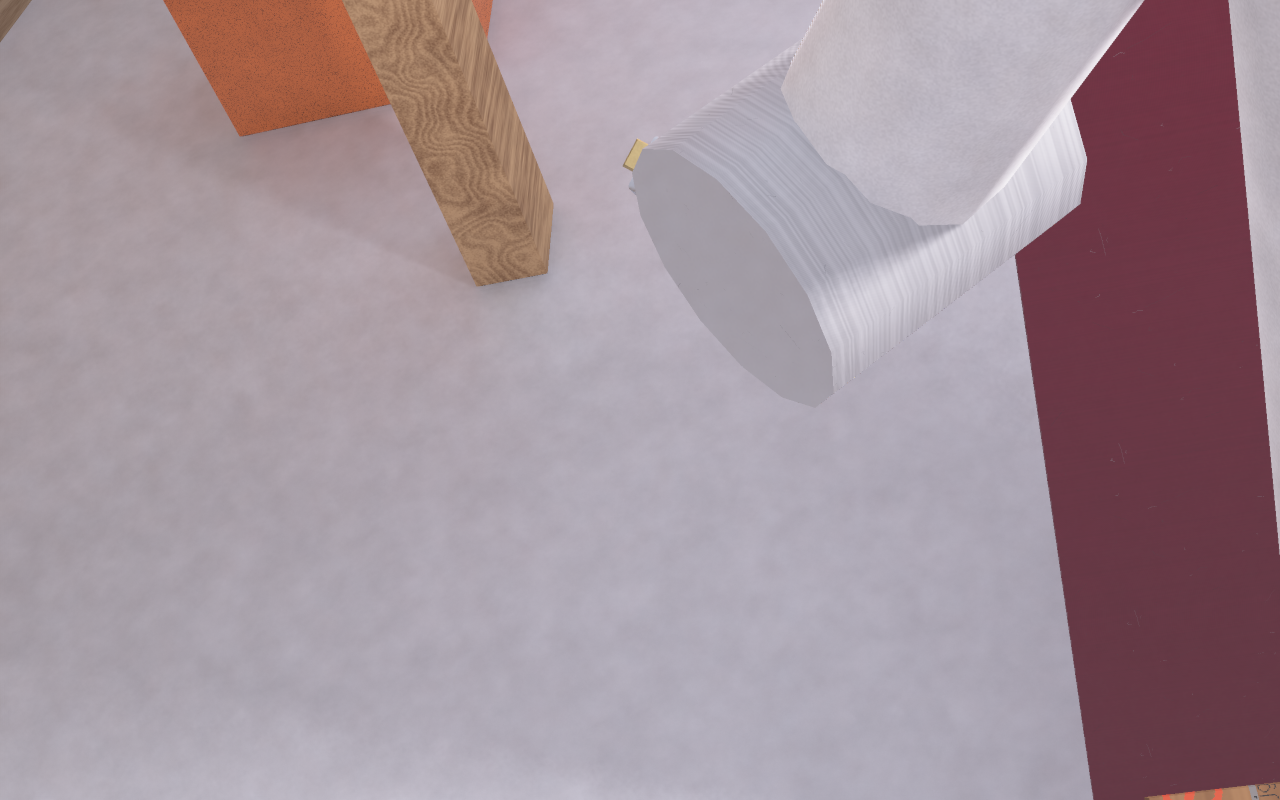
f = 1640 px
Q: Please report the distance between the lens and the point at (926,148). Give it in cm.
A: 35.2 centimeters
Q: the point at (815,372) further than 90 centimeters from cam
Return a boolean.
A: false
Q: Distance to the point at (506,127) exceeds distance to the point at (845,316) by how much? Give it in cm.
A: 175.6 centimeters
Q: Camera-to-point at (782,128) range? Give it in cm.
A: 37.2 centimeters
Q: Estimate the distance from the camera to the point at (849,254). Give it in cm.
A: 36.7 centimeters
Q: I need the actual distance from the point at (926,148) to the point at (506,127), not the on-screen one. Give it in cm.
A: 181.6 centimeters
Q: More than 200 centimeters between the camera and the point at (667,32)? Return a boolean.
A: true
